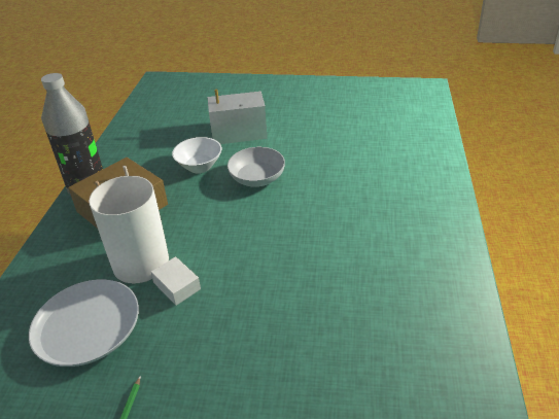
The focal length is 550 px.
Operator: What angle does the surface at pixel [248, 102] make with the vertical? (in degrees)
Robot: 89
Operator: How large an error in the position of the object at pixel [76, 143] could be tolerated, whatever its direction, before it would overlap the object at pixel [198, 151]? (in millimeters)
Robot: 119
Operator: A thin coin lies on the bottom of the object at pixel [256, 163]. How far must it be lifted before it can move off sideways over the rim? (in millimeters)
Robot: 24
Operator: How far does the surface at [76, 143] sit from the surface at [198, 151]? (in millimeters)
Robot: 215
